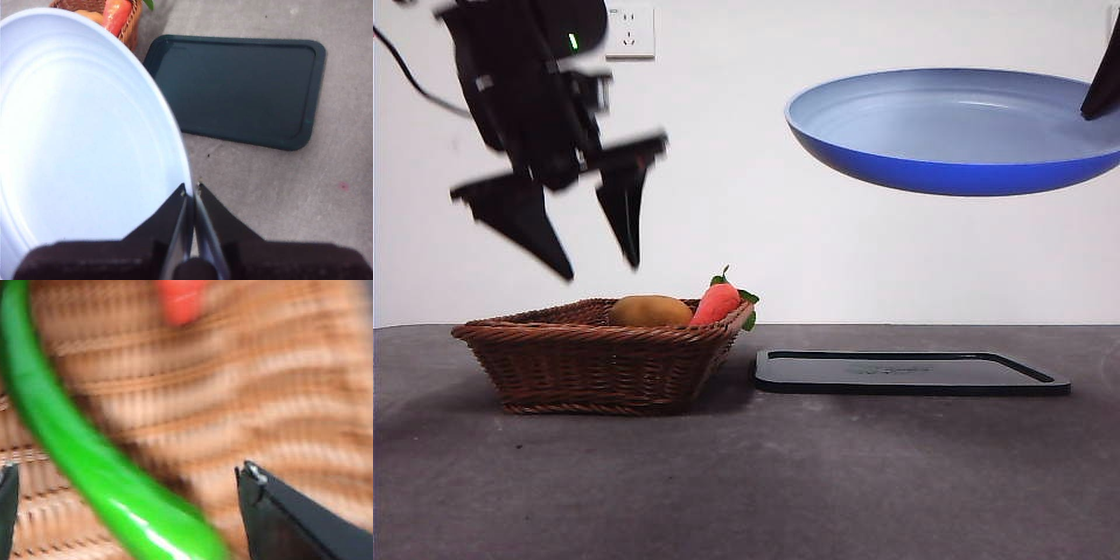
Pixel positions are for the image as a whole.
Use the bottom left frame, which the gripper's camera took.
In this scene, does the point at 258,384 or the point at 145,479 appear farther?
the point at 258,384

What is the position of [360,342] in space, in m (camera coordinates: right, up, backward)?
(0.067, 0.030, -0.206)

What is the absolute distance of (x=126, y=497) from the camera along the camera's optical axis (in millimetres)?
196

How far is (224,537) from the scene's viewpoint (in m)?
0.235

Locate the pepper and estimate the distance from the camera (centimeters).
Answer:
(89, 456), 19.6 centimeters

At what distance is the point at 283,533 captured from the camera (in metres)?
0.109

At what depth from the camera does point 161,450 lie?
0.232 metres

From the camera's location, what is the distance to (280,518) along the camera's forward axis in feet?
0.358

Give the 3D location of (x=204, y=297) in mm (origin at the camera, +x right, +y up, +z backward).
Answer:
(8, 57, -236)

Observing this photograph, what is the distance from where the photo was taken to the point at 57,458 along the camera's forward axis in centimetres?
19.8

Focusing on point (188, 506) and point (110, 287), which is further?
point (110, 287)

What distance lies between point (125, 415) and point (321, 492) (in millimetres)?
88

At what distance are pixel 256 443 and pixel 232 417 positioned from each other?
16 millimetres

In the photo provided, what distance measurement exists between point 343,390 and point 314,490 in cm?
4.4

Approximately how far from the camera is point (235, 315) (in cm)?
24.3

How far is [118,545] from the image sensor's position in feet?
0.730

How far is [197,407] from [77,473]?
6.8 cm
